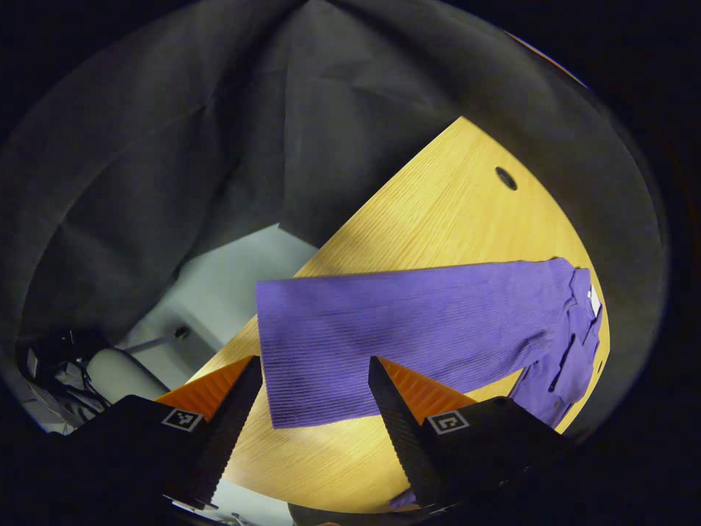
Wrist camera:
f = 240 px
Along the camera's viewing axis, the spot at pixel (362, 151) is fifty-two centimetres out.
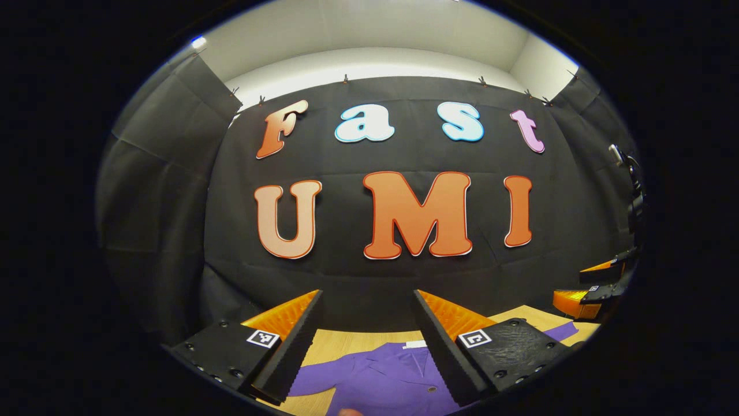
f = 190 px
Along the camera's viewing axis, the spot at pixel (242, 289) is sixty-five centimetres out.
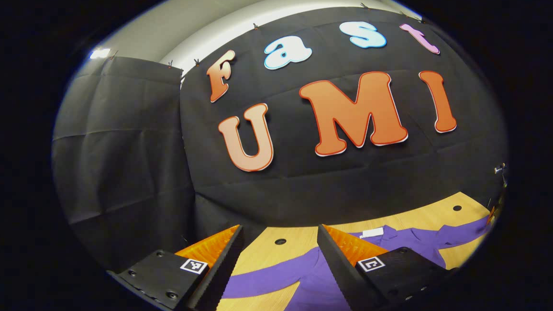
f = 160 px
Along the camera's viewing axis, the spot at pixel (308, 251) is forty-eight centimetres out.
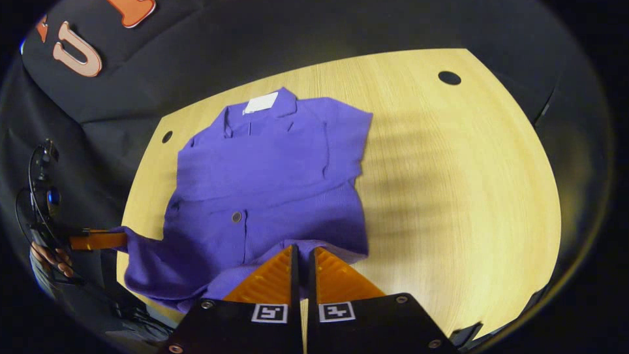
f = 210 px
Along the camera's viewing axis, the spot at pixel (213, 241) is thirty-two centimetres out.
